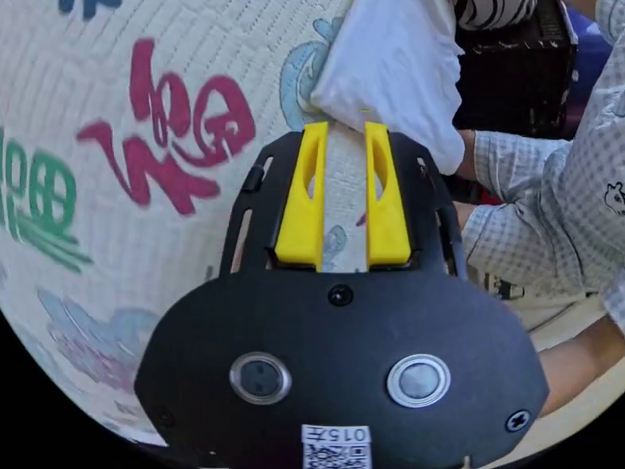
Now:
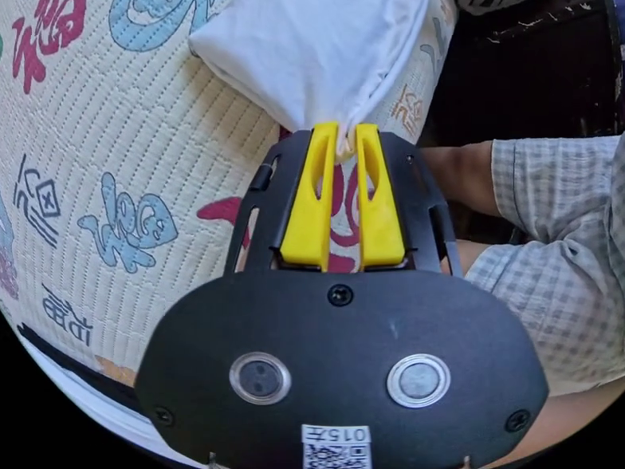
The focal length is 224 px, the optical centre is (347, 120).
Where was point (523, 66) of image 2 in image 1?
[496, 72]
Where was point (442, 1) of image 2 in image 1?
[452, 28]
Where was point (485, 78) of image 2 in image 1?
[466, 77]
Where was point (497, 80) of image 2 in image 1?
[475, 80]
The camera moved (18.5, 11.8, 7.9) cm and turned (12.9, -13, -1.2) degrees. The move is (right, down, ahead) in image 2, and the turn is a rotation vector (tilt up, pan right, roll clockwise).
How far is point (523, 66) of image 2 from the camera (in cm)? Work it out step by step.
Match in image 1: (496, 72)
Lens distortion: too large to triangulate
Estimated depth ≈ 44.4 cm
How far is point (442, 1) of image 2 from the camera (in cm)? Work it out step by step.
Match in image 1: (452, 28)
Lens distortion: too large to triangulate
Estimated depth ≈ 38.0 cm
